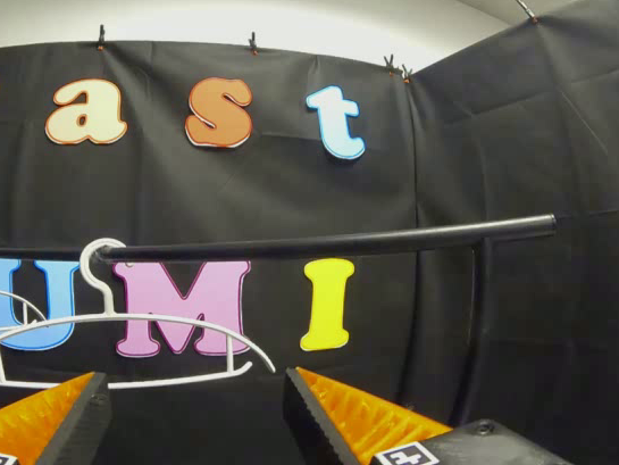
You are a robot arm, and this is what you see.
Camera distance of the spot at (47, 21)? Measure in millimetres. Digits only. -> 888
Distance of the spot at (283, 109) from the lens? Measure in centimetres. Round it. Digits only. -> 106
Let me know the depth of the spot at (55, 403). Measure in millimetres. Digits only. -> 95
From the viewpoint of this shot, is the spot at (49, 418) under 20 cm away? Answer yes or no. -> Yes
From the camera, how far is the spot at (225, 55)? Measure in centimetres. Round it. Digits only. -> 103
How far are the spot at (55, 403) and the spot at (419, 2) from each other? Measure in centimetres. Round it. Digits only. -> 282
